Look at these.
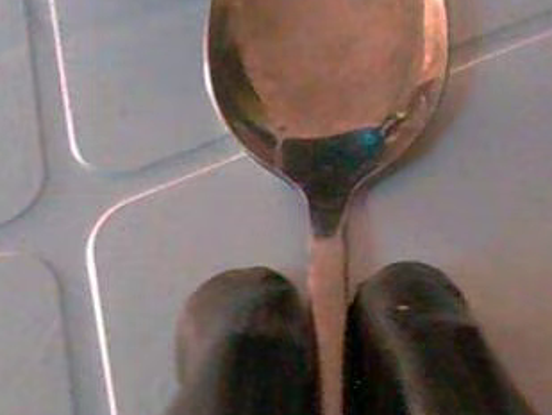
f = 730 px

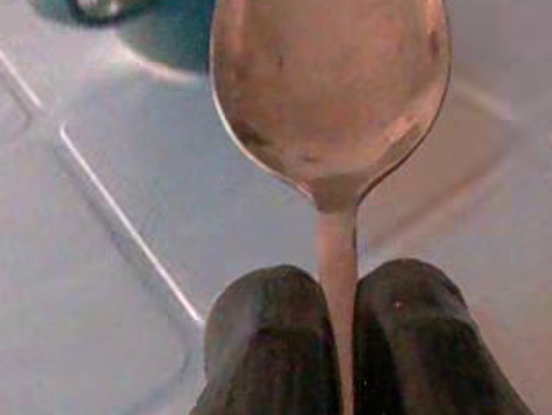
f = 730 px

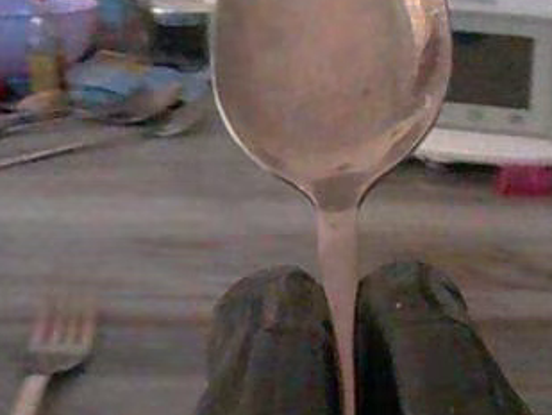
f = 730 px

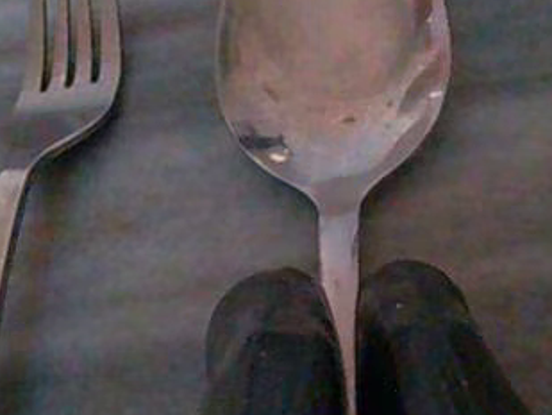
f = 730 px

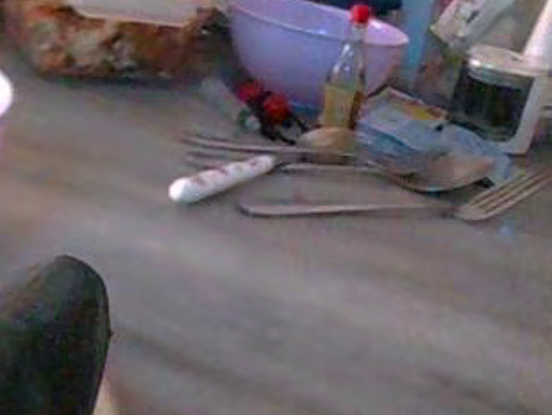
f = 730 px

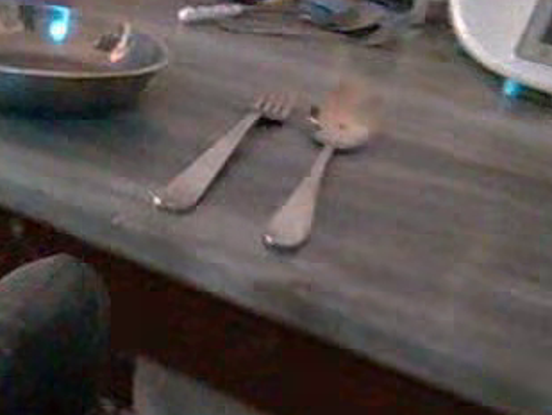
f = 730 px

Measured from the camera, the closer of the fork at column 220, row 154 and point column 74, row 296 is point column 74, row 296.
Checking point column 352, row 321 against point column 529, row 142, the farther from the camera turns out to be point column 529, row 142.
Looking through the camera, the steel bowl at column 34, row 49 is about 43 cm away.
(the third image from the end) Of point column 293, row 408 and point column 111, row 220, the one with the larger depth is point column 111, row 220.
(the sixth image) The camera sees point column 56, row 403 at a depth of 8 cm.
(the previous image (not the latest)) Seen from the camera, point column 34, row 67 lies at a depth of 48 cm.
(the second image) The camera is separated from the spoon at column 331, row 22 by 12 cm.
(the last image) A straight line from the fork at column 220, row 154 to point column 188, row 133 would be 3 cm long.
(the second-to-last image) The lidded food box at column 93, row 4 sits 44 cm from the camera.
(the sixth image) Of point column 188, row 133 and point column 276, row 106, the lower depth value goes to point column 188, row 133.
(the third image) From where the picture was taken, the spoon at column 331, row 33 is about 12 cm away.
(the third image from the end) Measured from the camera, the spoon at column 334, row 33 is 13 cm away.
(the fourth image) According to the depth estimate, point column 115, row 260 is 11 cm from the camera.
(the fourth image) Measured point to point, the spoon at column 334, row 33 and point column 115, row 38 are 5 cm apart.
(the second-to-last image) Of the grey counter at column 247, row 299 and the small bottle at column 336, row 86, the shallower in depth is the grey counter.
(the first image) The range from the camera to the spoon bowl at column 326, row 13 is 13 cm.
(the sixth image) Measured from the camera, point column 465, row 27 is 60 cm away.
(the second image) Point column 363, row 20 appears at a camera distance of 12 cm.
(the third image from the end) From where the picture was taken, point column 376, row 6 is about 13 cm away.
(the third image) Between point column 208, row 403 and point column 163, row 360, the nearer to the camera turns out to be point column 208, row 403.
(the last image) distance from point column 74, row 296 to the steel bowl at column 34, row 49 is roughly 38 cm
